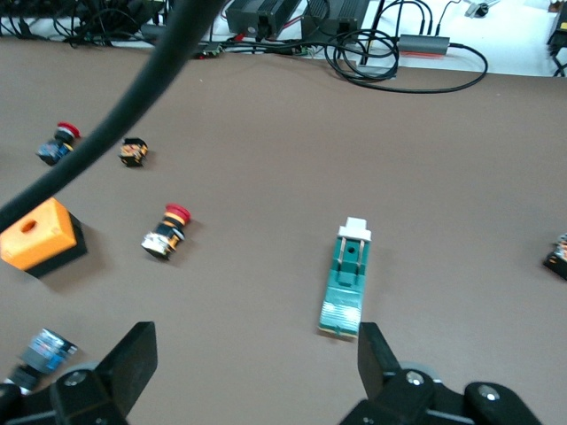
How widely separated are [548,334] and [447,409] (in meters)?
0.381

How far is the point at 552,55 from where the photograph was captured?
654 millimetres

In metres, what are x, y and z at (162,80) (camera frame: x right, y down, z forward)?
(-0.034, -0.037, 0.093)

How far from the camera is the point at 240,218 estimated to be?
512 mm

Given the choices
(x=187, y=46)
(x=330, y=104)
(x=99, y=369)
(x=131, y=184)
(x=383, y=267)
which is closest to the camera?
(x=187, y=46)

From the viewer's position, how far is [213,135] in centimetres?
61.7

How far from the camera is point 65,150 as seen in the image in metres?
0.615

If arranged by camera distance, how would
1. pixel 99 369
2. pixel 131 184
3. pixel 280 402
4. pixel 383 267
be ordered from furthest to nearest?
pixel 131 184 > pixel 383 267 > pixel 280 402 > pixel 99 369

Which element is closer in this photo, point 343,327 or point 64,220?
point 343,327

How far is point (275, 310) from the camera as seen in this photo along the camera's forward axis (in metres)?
0.429

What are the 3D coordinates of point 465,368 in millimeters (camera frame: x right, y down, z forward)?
(196, 166, 371)

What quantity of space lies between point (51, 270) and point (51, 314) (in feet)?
0.223

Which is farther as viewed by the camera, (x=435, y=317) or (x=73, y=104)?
(x=73, y=104)

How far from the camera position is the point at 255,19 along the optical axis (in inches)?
29.54

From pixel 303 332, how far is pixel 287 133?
34.1cm

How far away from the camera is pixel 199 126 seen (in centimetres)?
63.3

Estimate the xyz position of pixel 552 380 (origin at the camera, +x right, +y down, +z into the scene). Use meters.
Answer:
(0.278, 0.171, 0.356)

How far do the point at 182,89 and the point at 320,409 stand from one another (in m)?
0.625

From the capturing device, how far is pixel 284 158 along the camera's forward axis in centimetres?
56.7

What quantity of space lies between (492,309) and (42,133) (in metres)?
0.823

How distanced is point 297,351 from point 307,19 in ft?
2.118

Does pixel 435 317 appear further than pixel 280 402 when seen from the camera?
Yes

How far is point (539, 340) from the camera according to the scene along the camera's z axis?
1.240 ft
